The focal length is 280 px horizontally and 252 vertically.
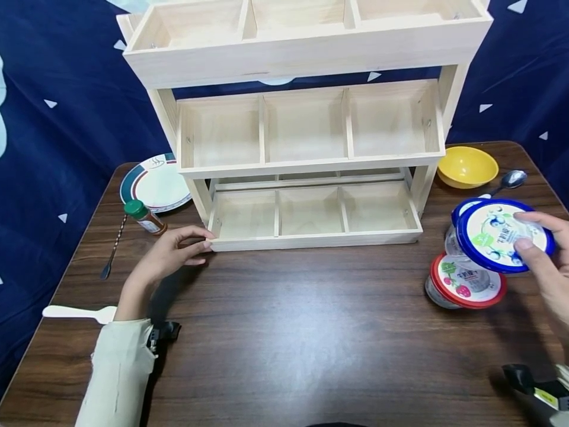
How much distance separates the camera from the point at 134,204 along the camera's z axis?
0.53 meters

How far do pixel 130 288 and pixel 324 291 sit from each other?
311 mm

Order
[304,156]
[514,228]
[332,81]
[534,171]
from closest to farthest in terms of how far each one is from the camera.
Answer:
[514,228], [304,156], [332,81], [534,171]

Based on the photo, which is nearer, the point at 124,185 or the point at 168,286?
the point at 168,286

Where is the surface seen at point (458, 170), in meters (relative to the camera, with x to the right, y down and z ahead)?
(0.374, -0.103, 0.588)

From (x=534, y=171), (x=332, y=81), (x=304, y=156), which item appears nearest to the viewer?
(x=304, y=156)

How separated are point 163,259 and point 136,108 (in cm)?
41.6

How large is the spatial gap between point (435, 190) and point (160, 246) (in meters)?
0.56

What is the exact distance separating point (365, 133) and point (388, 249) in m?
0.25

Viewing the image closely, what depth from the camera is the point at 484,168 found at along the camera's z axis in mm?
555

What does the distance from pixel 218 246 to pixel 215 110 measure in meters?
0.27

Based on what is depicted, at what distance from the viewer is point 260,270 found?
532 mm

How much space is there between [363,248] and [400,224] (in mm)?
97

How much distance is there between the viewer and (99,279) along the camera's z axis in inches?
22.02

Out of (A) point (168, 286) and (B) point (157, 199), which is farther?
(B) point (157, 199)

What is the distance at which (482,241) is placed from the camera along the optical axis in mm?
321

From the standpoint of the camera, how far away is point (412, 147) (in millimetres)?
440

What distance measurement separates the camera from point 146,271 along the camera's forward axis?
0.43 metres

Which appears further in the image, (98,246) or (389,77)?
(98,246)

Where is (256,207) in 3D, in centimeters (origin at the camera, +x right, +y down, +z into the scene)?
(-6.1, -1.5, 61.5)

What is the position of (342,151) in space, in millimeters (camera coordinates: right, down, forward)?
(95, -112, 454)

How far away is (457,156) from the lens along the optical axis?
0.58 metres

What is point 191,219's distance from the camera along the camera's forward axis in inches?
24.49
